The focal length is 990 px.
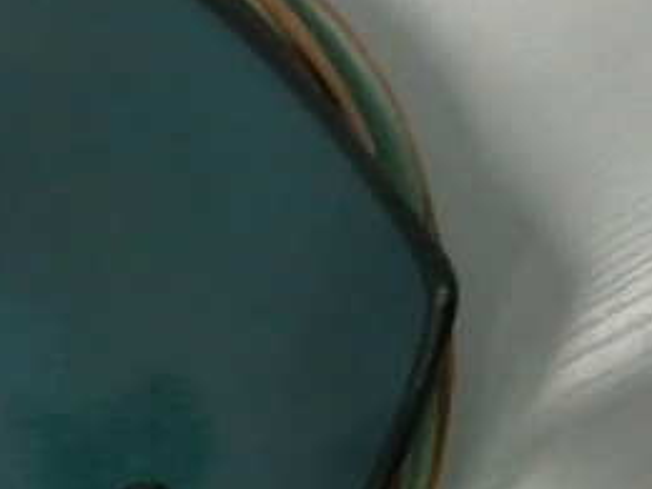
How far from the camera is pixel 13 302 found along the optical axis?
0.215 meters

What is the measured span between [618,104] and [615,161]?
11 millimetres

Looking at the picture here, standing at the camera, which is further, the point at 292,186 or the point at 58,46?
the point at 58,46

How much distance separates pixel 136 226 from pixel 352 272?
0.049m

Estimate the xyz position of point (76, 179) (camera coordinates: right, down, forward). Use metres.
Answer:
(-0.049, -0.012, 0.207)

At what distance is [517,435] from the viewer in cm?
19.3

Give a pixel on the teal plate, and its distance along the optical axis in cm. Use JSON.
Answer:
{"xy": [56, 274], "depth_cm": 20.9}

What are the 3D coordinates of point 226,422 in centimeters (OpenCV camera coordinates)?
(-1.9, 3.4, 18.8)

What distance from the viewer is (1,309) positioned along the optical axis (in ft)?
0.710

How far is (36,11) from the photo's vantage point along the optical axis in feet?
0.691

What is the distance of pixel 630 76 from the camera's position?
18.6cm

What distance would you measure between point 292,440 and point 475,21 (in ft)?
0.297

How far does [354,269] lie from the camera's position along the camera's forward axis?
175 mm

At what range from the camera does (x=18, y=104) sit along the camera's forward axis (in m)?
0.213

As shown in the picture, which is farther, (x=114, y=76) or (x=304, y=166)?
(x=114, y=76)

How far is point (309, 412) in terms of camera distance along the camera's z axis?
179mm
